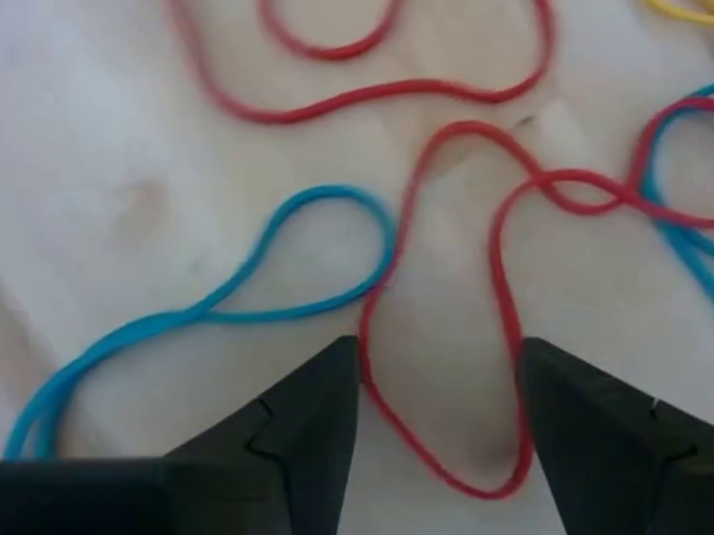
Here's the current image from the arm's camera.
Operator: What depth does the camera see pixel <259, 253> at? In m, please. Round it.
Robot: 0.10m
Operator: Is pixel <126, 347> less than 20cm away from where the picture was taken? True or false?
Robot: true
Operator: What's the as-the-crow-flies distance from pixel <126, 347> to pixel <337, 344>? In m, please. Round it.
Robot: 0.04m
